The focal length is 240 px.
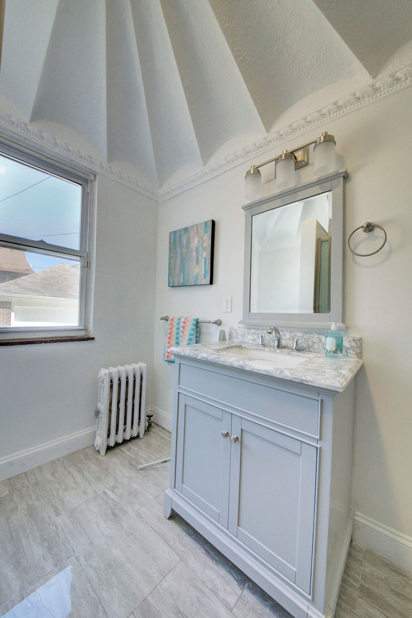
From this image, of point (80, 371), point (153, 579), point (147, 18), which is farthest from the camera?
point (80, 371)

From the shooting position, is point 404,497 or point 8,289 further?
point 8,289

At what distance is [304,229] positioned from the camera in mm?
1464

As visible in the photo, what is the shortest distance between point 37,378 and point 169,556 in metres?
1.36

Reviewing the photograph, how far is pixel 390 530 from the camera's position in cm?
116

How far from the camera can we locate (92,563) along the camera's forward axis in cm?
106

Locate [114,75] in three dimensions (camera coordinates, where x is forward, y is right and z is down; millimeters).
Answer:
(1527, -587, -1504)

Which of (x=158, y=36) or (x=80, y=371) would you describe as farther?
(x=80, y=371)

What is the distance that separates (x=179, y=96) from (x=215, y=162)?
0.47 metres

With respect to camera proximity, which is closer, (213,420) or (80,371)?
(213,420)

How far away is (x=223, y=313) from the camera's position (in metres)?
1.84

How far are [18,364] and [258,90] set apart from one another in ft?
7.75

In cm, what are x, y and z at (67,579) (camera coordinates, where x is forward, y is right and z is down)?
(99, -58, 113)

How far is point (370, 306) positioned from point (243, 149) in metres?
1.38

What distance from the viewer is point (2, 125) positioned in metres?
1.54

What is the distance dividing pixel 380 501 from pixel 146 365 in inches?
69.0

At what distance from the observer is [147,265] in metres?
2.34

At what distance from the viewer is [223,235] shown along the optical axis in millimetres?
1866

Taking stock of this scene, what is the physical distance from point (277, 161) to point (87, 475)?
2.37 meters

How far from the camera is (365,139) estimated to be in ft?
4.21

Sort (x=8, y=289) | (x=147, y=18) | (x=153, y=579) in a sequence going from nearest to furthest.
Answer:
(x=153, y=579), (x=147, y=18), (x=8, y=289)

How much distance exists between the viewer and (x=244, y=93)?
1502 mm

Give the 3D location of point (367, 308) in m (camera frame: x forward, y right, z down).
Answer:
(1.25, 0.85, 0.00)
